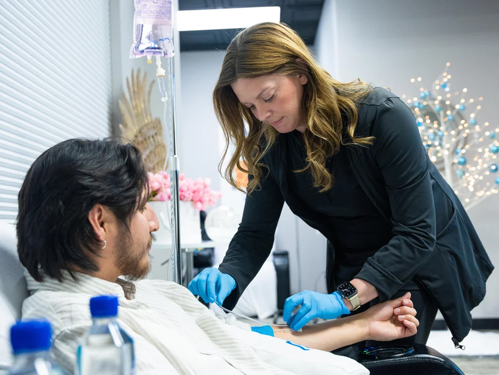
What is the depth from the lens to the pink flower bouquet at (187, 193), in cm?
227.7
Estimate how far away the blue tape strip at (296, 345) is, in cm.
104.4
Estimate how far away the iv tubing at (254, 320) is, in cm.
127.7
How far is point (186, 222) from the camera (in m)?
2.301
